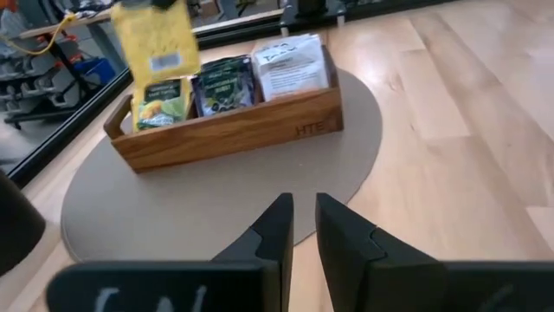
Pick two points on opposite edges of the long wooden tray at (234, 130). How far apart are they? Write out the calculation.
Physical span ≈ 23.9 cm
Edges: (113, 143), (339, 87)
Span in pixels = sqrt((339 - 113)^2 + (143 - 87)^2) = 233 px
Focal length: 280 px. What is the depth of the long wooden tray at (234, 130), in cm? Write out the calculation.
Depth = focal length * physical span / span in pixels = 280 * 23.9 / 233 = 28.7 cm
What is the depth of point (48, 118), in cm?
260.1
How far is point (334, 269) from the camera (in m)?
0.08
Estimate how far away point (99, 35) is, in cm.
231.2
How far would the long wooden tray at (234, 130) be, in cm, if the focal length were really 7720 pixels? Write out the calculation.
Depth = focal length * physical span / span in pixels = 7720 * 23.9 / 233 = 791.9 cm
